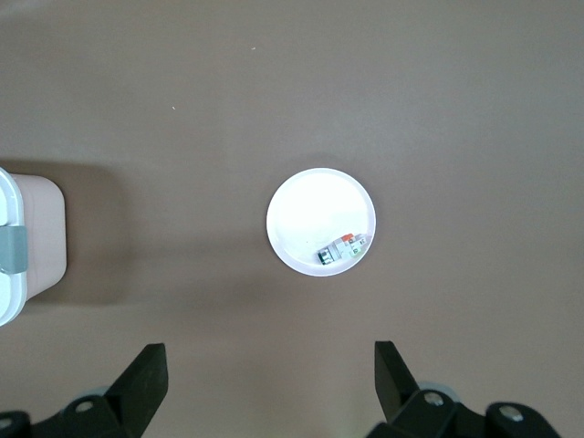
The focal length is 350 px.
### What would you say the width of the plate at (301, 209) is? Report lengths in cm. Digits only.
18.7

